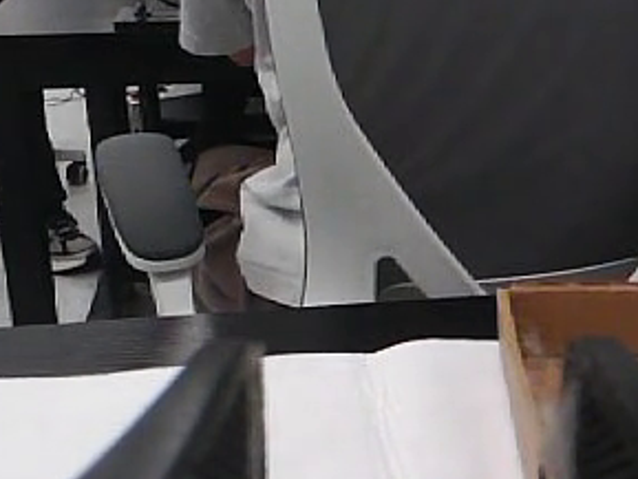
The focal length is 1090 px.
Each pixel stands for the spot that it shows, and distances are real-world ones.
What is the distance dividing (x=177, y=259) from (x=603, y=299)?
50.4 centimetres

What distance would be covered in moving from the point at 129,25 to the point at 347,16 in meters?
0.67

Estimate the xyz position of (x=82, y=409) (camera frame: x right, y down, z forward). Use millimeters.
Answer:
(-112, 80, 544)

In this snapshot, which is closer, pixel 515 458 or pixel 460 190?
pixel 515 458

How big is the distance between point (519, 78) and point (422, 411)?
30.0 centimetres

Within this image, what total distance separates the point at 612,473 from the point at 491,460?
1.330ft

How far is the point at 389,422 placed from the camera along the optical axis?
0.52 m

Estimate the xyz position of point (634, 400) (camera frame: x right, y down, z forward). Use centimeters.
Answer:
(2.9, 1.5, 10.1)

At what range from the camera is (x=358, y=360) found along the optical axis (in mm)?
574

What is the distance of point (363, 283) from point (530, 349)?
0.859ft

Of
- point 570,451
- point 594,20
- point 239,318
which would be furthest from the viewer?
point 594,20

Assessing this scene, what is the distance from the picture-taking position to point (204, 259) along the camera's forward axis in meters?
1.01

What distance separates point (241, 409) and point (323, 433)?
0.41 m

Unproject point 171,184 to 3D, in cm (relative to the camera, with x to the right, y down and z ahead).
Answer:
(-13.8, -5.2, 103.4)

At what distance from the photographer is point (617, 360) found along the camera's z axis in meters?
0.11

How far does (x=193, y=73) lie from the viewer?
1.31 metres

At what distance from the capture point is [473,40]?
0.72m

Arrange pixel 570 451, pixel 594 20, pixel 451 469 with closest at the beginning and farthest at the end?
1. pixel 570 451
2. pixel 451 469
3. pixel 594 20

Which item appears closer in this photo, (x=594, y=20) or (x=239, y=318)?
(x=239, y=318)

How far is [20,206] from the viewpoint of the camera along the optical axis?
140.9cm

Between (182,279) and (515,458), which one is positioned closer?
(515,458)

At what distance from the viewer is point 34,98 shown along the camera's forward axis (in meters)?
1.37

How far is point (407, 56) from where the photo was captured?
2.342ft
